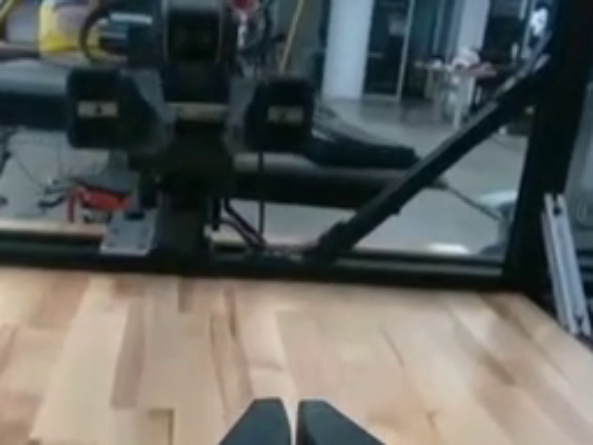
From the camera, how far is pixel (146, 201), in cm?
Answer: 79.5
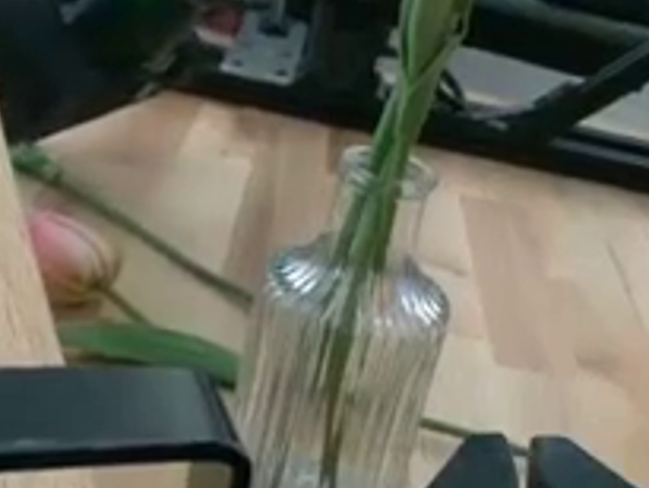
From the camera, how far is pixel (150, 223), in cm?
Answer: 57.0
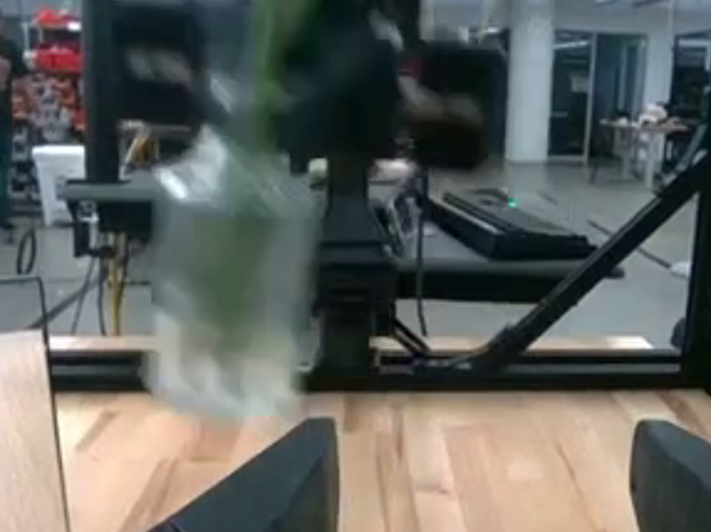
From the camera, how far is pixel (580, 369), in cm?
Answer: 75.4
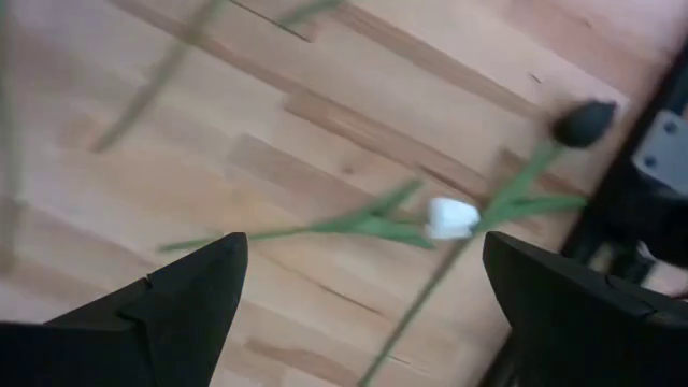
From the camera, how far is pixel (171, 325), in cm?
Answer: 6.7
